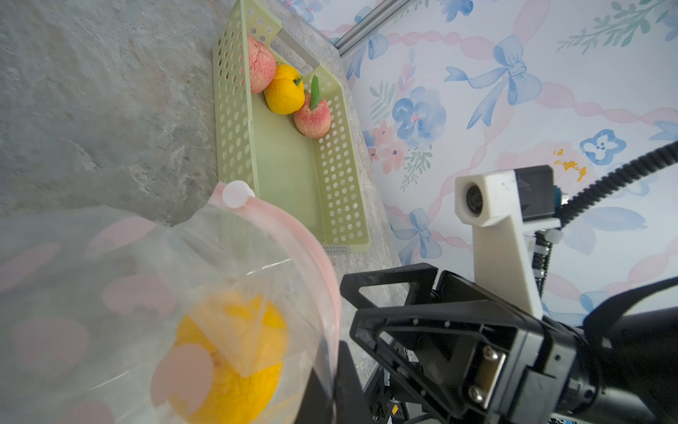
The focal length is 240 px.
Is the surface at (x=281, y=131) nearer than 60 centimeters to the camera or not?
yes

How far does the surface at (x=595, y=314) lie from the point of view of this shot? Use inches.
5.4 inches

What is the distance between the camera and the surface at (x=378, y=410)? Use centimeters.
41.3 centimeters

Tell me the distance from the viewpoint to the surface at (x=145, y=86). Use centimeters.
24.2 centimeters

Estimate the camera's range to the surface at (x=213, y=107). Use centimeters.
30.1 centimeters

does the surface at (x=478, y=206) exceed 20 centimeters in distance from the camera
no

